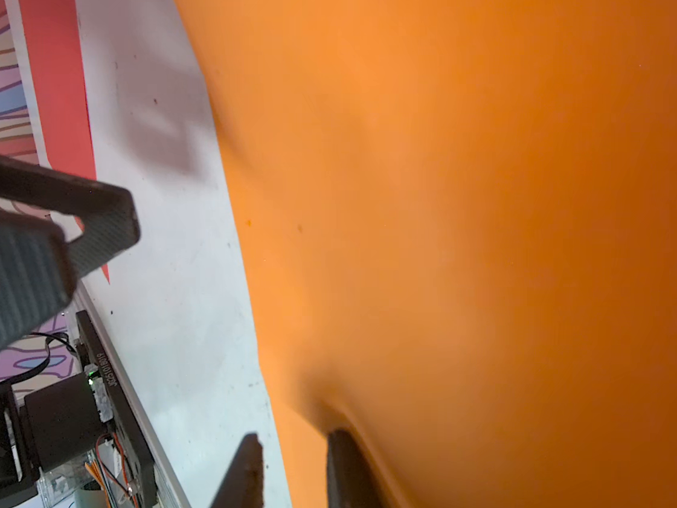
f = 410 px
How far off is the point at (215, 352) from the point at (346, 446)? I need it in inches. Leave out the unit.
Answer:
3.1
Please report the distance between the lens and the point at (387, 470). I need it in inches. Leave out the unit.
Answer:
3.6
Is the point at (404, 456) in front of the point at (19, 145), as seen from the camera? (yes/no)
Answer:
yes
